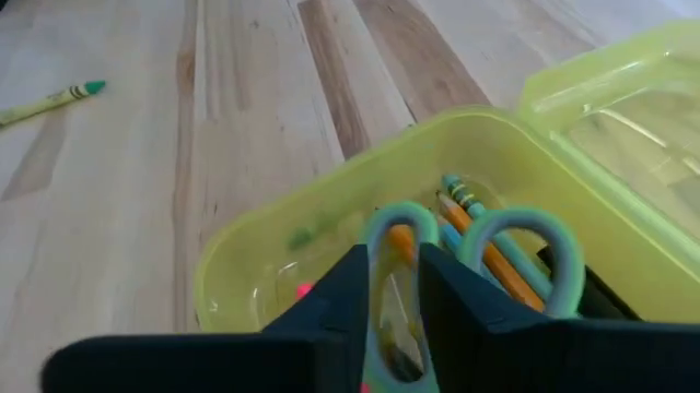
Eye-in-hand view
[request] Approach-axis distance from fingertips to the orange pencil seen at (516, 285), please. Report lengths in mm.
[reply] 11 millimeters ahead.
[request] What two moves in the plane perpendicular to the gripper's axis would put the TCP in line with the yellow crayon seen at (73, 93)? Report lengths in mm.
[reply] The gripper should go 222 millimeters to the left and 36 millimeters up.
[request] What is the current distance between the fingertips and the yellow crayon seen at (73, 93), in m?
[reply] 0.286 meters away.
